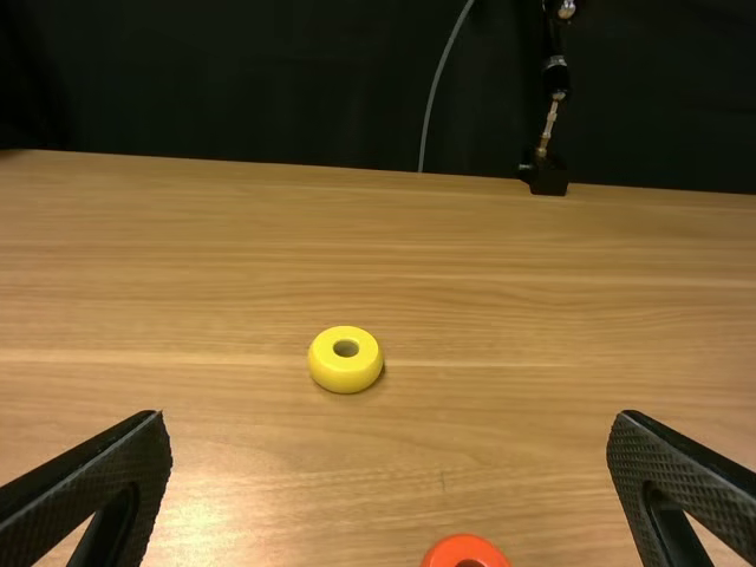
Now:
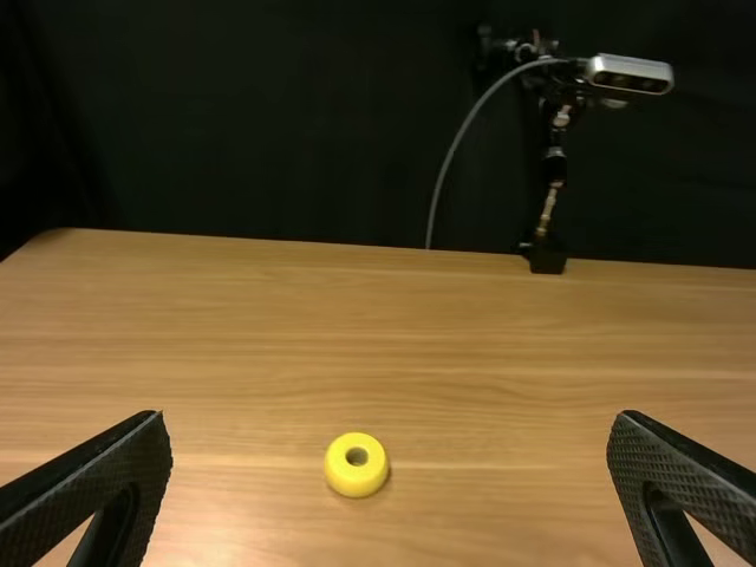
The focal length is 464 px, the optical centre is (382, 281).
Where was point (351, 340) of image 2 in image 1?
[338, 249]
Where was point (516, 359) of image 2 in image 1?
[520, 268]
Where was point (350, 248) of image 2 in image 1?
[336, 170]
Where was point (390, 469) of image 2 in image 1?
[384, 365]
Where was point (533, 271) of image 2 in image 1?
[534, 192]
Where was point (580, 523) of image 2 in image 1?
[600, 417]
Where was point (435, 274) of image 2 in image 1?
[428, 193]
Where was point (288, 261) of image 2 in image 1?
[269, 180]
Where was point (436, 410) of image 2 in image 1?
[434, 312]
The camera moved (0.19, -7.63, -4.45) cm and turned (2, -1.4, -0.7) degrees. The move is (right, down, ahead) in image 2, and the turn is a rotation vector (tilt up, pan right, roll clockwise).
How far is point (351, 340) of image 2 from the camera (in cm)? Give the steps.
Same point in image 1: (338, 249)
Lens distortion: small
Without the rotation = (338, 249) rotated by (-2, 1.4, 0.7) degrees = (350, 265)
Disparity in y = 265 - 340 = -75 px
Pixels from centre = 265 - 281 = -16 px
Depth = (focal length * move down - pixels from centre * move ahead) / disparity = (464 * (-7.63) - (-16) * (-4.45)) / (-75) = (-3540.32 - 71.2) / (-75) = -3611.52 / (-75) = 48.2 cm
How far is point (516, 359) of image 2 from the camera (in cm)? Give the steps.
Same point in image 1: (520, 268)
Lens distortion: small
Without the rotation = (520, 268) rotated by (-2, 1.4, 0.7) degrees = (532, 286)
Disparity in y = 286 - 359 = -73 px
Pixels from centre = 286 - 281 = 5 px
Depth = (focal length * move down - pixels from centre * move ahead) / disparity = (464 * (-7.63) - 5 * (-4.45)) / (-73) = (-3540.32 - (-22.25)) / (-73) = -3518.07 / (-73) = 48.2 cm
